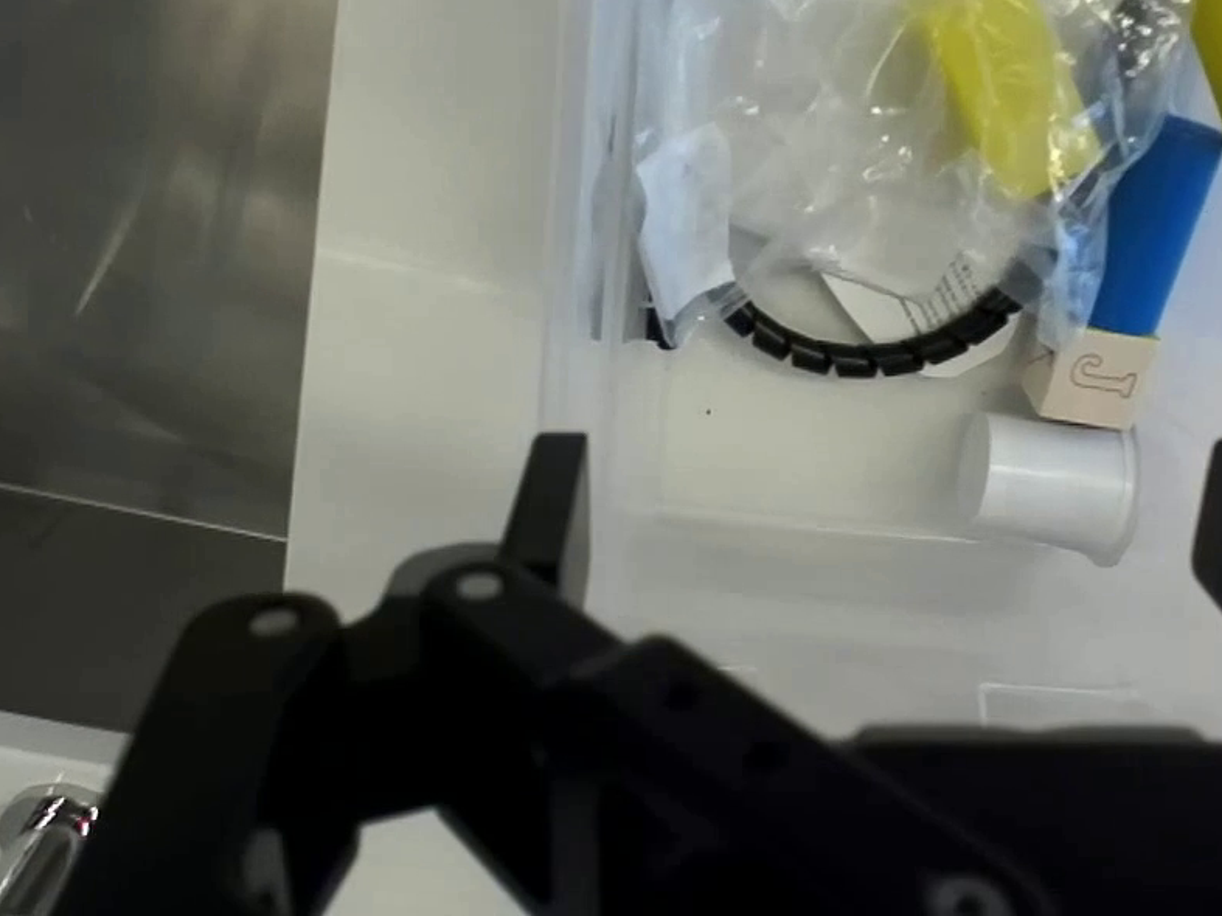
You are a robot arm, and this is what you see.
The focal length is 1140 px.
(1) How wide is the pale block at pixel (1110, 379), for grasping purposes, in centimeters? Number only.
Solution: 3.4
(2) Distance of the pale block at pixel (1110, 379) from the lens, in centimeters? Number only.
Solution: 33.7
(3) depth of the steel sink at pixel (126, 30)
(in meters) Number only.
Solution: 0.506
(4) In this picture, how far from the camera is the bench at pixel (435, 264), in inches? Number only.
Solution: 14.4
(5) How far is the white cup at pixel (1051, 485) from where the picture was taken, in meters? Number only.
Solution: 0.345
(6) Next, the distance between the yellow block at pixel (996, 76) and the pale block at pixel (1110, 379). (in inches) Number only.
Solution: 3.9
